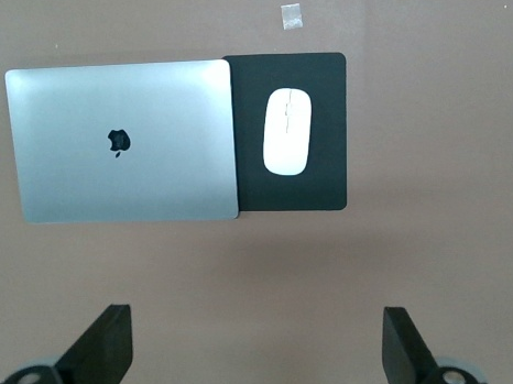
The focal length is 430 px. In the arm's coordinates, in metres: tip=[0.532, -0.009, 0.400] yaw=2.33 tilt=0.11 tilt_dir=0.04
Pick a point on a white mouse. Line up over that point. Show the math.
White mouse: pixel (287, 118)
Going straight down, the gripper lands at: (299, 151)
Gap right in the picture ≈ -0.015 m
Gap up in the picture ≈ 0.044 m
Picture right, in the arm's axes = (cos(yaw), sin(yaw)) = (cos(2.33), sin(2.33)) = (-0.688, 0.725)
Picture up, in the arm's axes = (-sin(yaw), cos(yaw)) = (-0.725, -0.688)
Move = gap right × picture right + gap up × picture up = -0.015 × (-0.688, 0.725) + 0.044 × (-0.725, -0.688) = (-0.022, -0.041) m
Target = tip + move = (0.532, -0.009) + (-0.022, -0.041) = (0.510, -0.050) m
Distance to move = √((-0.022)² + (-0.041)²) = 0.047 m
Lined up before moving (within 0.02 m)? 0.047 ≥ 0.02, so no
